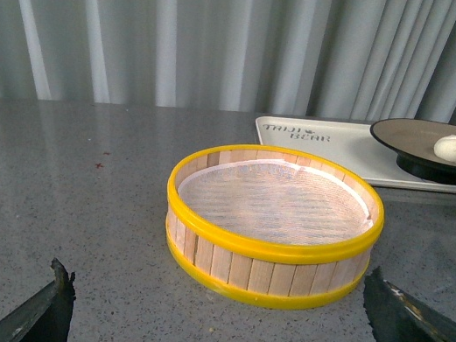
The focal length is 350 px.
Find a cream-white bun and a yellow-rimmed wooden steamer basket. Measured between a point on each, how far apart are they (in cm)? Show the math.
Cream-white bun: at (450, 147), depth ≈ 51.2 cm
Yellow-rimmed wooden steamer basket: at (298, 268), depth ≈ 27.7 cm
Gap in the image plane ≈ 33.4 cm
Depth gap = 51.2 - 27.7 = 23.5 cm
Distance = √(gap in the image plane² + depth gap²) = √(33.4² + 23.5²) = 40.8 cm
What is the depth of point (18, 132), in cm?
62.8
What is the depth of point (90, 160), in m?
0.541
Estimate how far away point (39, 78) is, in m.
0.774
